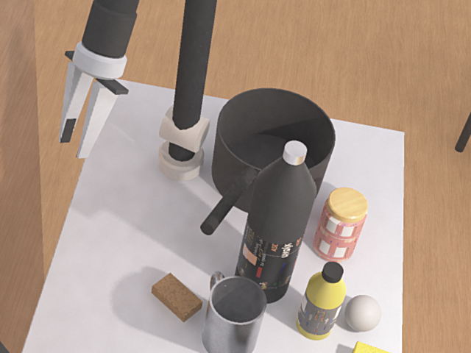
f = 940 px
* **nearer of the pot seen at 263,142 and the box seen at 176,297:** The box.
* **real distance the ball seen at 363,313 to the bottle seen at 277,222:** 0.22 meters.
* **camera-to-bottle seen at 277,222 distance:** 1.32 meters.
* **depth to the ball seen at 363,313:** 1.42 meters.
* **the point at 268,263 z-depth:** 1.39 meters.
